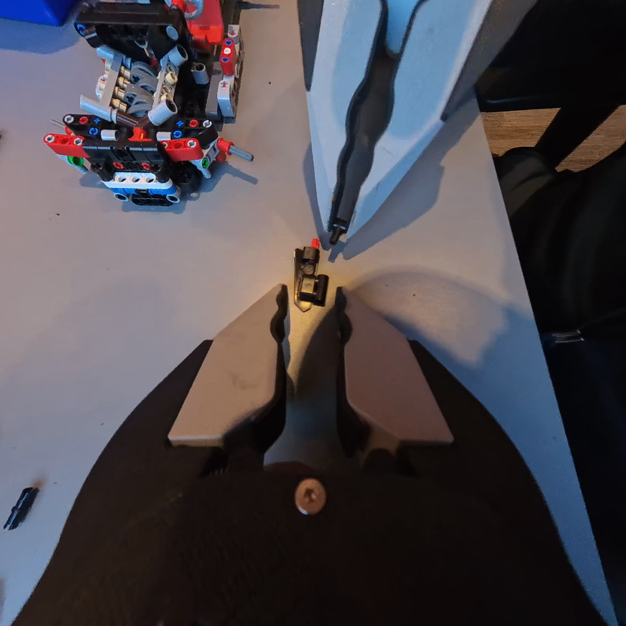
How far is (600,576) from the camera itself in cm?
12.4

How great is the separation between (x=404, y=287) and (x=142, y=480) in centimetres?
14.8

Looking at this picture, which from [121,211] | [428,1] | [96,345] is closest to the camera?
[428,1]

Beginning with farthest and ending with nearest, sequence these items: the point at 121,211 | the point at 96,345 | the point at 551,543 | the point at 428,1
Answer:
the point at 121,211 → the point at 96,345 → the point at 428,1 → the point at 551,543

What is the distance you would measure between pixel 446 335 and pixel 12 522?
0.23m

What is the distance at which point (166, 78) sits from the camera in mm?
150

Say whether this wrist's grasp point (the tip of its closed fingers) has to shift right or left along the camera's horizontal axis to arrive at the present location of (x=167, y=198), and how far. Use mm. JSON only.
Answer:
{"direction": "left", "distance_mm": 90}

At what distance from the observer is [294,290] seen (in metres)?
0.16

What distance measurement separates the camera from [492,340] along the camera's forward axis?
0.15 metres

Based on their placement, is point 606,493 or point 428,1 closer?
point 428,1

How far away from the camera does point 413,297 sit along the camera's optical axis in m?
0.16

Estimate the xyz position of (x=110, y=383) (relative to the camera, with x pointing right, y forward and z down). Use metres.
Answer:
(-0.110, 0.143, 0.039)

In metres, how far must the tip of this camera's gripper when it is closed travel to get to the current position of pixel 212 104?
0.14

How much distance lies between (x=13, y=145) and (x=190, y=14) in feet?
0.49

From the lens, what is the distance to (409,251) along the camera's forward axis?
0.17m

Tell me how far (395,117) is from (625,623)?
42.5 cm

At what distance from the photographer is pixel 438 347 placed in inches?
5.94

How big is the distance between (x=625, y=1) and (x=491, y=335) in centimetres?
30.7

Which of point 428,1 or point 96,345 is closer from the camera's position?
point 428,1

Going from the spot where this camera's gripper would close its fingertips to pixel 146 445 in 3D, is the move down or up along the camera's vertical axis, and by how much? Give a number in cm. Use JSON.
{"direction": "down", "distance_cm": 4.6}

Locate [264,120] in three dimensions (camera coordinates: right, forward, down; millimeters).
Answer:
(-35, 190, -139)

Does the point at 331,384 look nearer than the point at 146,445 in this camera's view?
No

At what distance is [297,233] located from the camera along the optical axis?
6.61 inches

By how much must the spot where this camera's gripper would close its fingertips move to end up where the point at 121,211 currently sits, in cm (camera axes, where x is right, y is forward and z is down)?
(-12.3, 1.7, -5.0)

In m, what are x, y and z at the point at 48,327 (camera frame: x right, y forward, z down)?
(-0.151, 0.150, 0.008)

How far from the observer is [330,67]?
116mm

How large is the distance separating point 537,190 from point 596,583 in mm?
316
